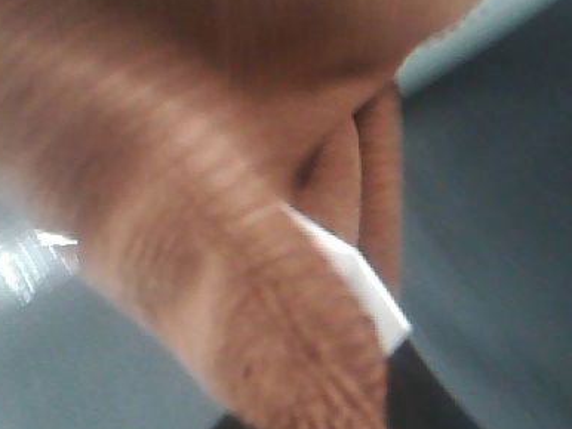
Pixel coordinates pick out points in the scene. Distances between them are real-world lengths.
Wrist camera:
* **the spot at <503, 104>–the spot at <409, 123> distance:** 5.0 cm
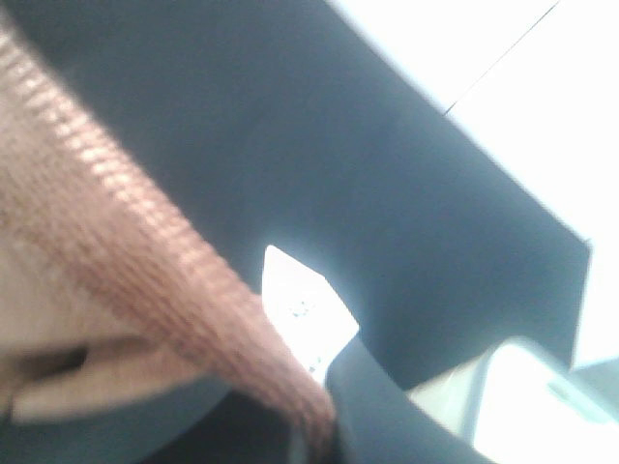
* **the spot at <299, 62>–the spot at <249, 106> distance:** 15.1 cm
